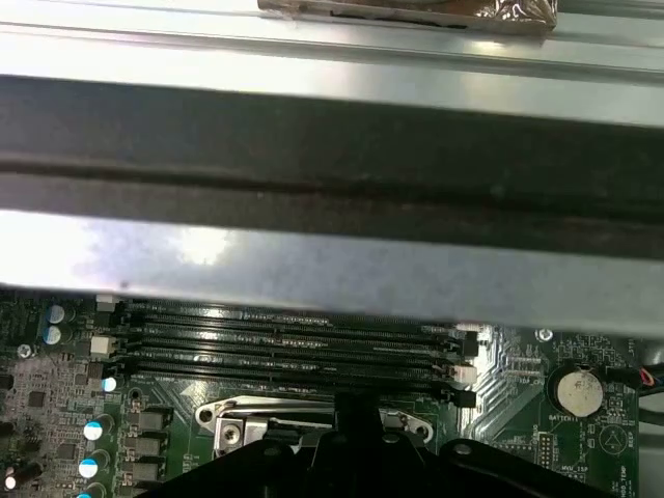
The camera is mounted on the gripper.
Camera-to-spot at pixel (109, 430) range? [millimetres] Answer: 175 mm
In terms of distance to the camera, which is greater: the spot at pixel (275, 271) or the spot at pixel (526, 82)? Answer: the spot at pixel (526, 82)
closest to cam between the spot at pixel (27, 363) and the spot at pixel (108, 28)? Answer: the spot at pixel (27, 363)
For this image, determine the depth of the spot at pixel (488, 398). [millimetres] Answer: 180 mm
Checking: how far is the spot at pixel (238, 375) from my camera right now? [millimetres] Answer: 179 mm
